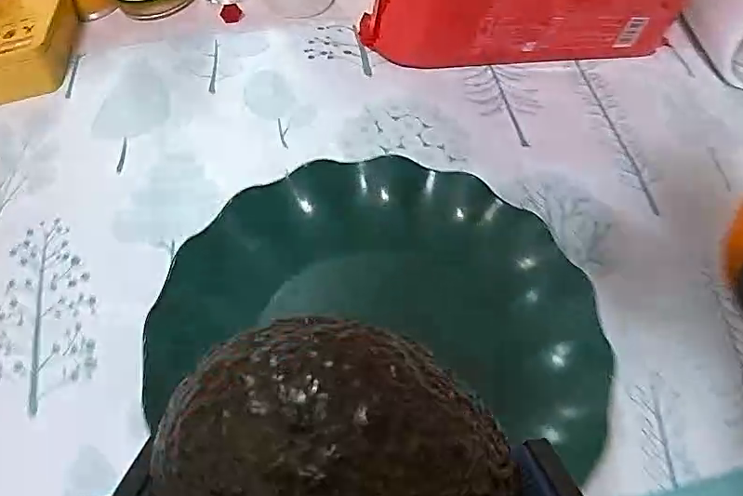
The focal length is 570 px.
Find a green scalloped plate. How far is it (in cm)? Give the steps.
Position in the image: (392, 244)
Edges: (168, 279), (601, 330)
Size in pixels = sqrt((601 - 168)^2 + (330 - 279)^2) = 436 px
Real size ≈ 23.2 cm
Depth = focal length * real size / size in pixels = 570 * 23.2 / 436 = 30.3 cm
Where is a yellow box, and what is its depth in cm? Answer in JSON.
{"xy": [0, 50], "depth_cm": 35.0}
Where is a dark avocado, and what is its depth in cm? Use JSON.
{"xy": [336, 491], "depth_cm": 7.7}
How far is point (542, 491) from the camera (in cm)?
9.2
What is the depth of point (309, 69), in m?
0.40
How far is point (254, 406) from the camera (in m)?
0.08
